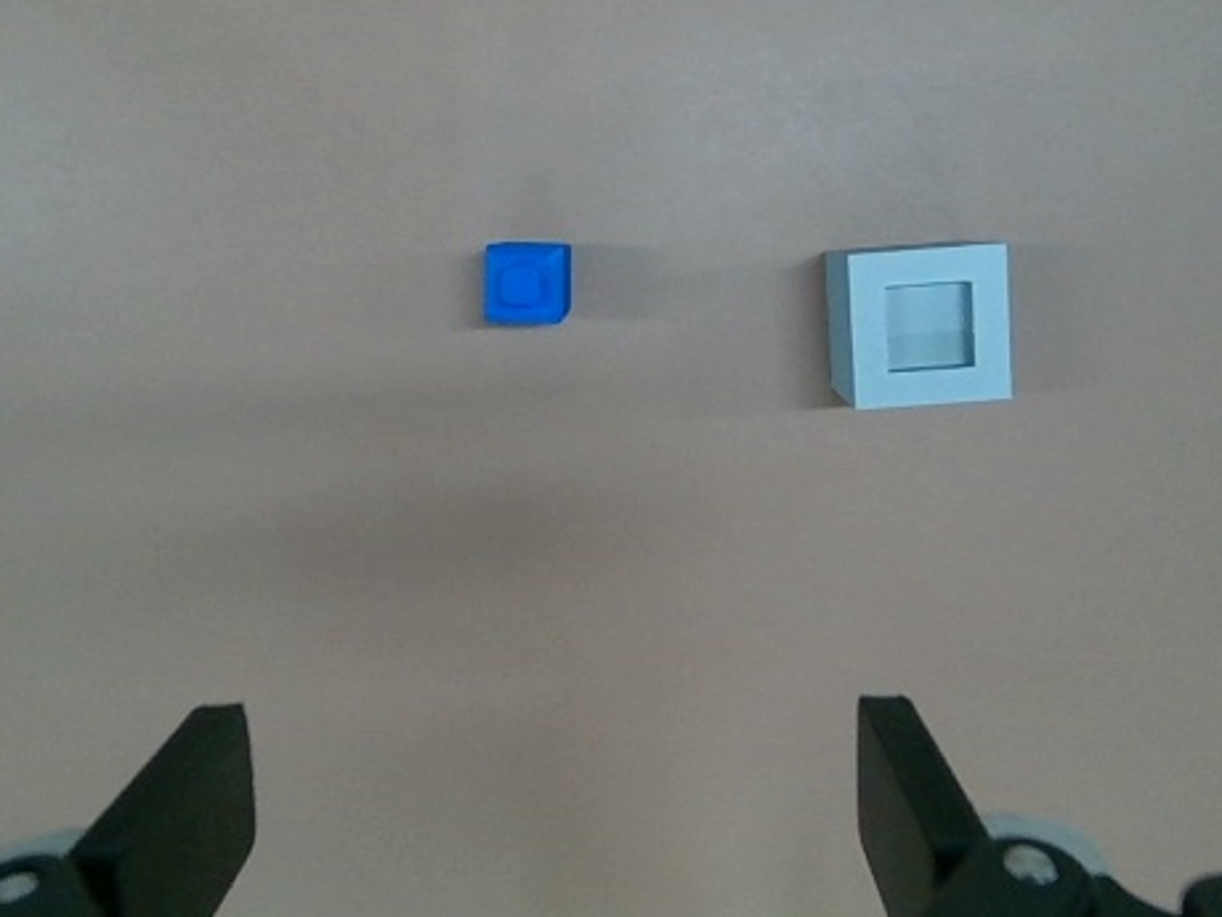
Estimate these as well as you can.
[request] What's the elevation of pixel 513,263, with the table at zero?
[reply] Pixel 513,263 is 72 millimeters above the table.
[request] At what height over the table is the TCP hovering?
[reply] The tool tip's height over the table is 520 millimeters.
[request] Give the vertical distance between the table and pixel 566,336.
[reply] Measured up from the table, pixel 566,336 is at 0 millimeters.
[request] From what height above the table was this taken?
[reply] The lens's height over the table is 667 millimeters.
